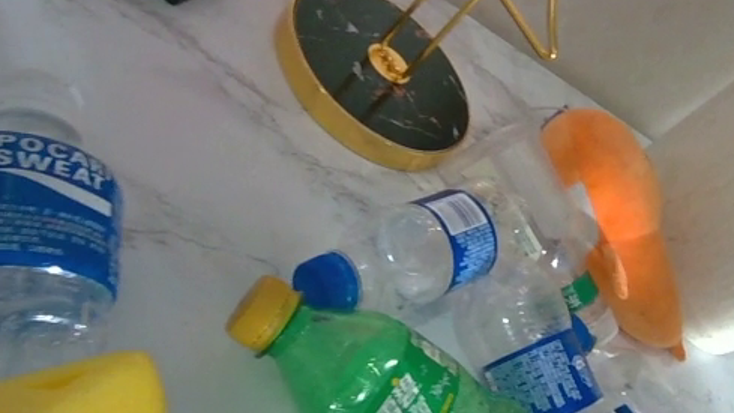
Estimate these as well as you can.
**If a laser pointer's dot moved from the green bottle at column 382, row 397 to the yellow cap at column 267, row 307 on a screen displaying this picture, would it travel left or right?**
Left

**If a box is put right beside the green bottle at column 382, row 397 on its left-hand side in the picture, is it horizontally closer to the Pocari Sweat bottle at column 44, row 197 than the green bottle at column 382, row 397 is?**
Yes

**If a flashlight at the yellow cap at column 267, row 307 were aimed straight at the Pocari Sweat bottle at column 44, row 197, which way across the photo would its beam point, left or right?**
Left

